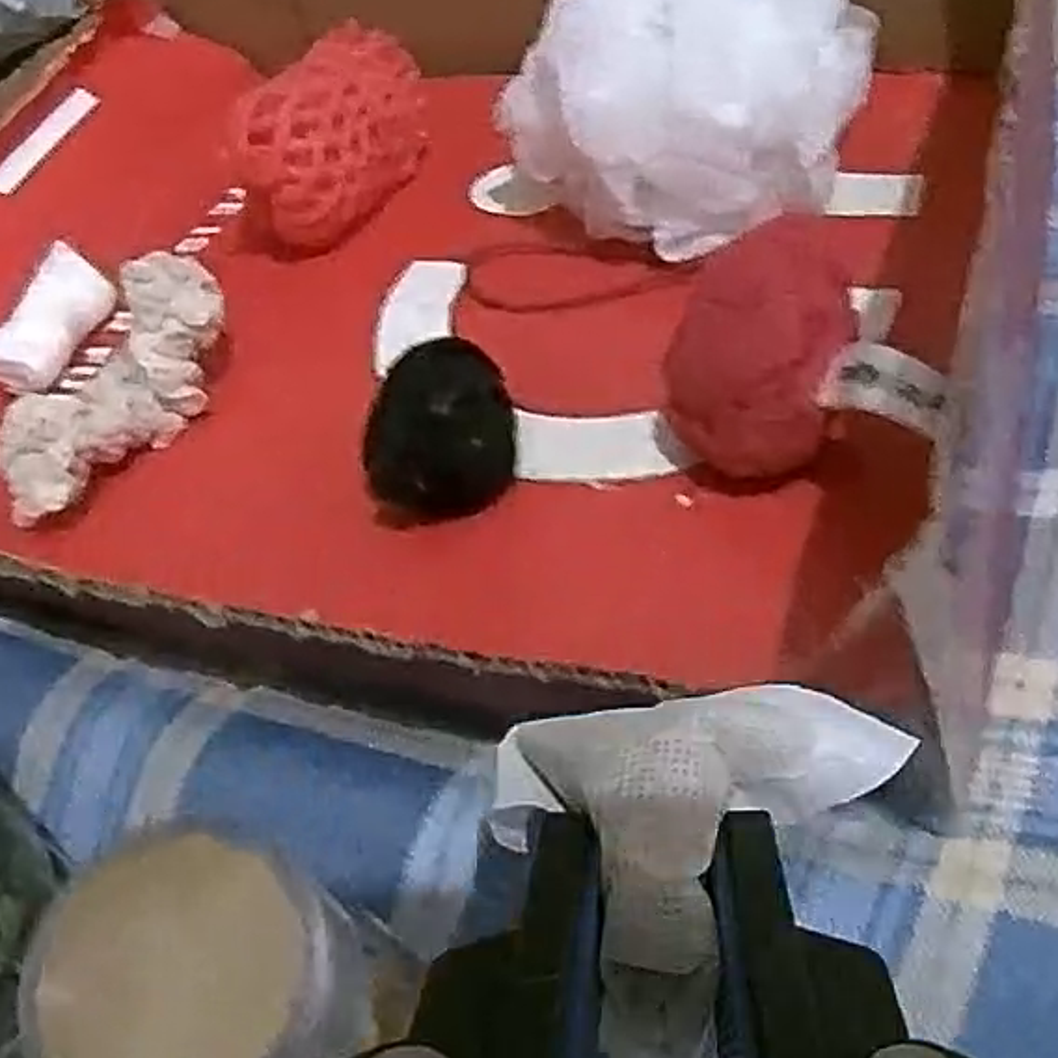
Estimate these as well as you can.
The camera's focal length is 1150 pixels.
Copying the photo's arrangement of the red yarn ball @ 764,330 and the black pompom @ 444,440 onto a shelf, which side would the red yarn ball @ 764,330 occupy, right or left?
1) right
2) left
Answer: 1) right
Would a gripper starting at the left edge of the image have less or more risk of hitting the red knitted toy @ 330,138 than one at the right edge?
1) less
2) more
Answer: 2) more
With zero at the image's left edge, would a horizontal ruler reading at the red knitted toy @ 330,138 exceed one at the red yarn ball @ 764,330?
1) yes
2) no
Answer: 2) no
